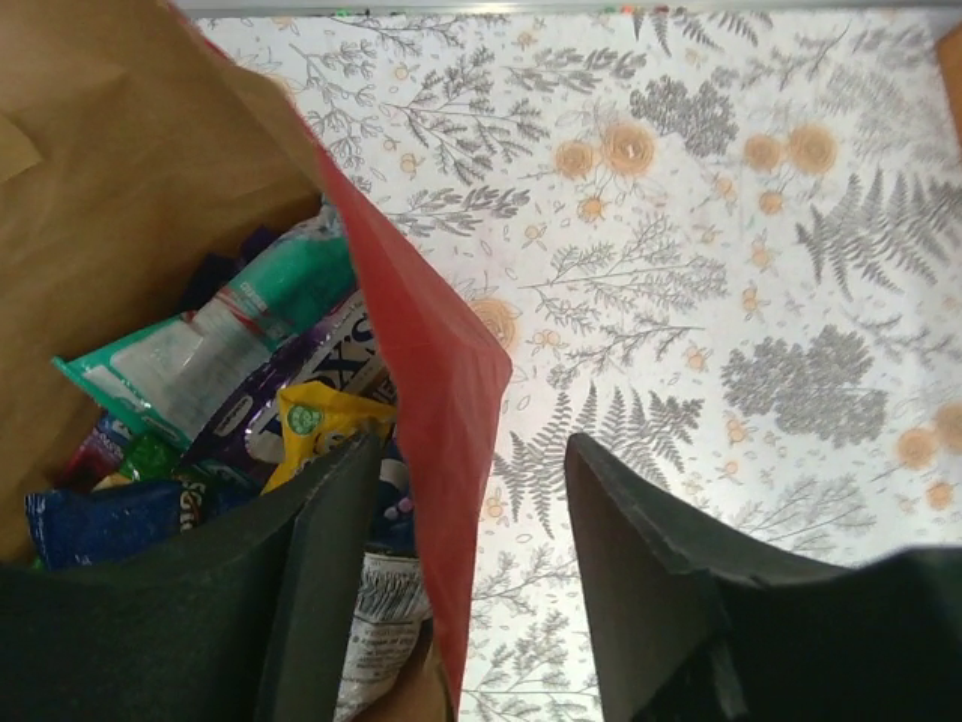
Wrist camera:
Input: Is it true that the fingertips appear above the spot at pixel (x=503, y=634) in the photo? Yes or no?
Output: Yes.
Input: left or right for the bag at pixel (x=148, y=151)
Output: The lateral correction needed for the bag at pixel (x=148, y=151) is to the left.
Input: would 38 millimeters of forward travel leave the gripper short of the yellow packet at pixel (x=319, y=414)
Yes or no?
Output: yes
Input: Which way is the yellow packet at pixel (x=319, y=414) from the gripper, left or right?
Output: With respect to the fingers, the yellow packet at pixel (x=319, y=414) is located on the left.
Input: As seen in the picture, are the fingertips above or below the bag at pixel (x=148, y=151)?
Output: The fingertips appear below the bag at pixel (x=148, y=151) in the picture.
